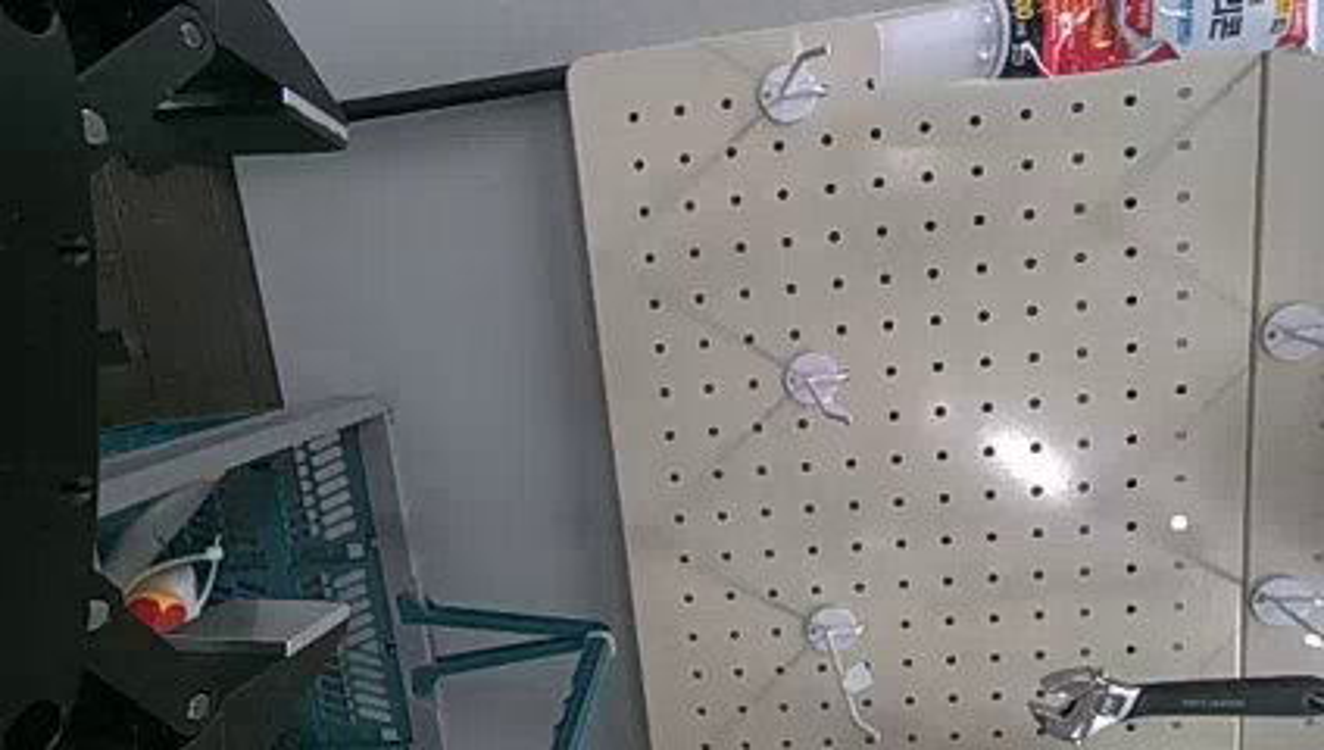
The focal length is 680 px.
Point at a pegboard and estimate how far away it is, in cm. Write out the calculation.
Pixel: (982, 239)
Edge pixels: (607, 385), (1250, 377)
Span in pixels = √((1250 − 607)² + (385 − 377)²) = 643 px
Physical span ≈ 39.7 cm
Distance = focal length × physical span ÷ span in pixels = 680 × 39.7 ÷ 643 = 42.0 cm
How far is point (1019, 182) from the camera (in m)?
0.40
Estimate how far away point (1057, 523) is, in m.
0.44
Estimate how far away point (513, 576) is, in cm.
51.8
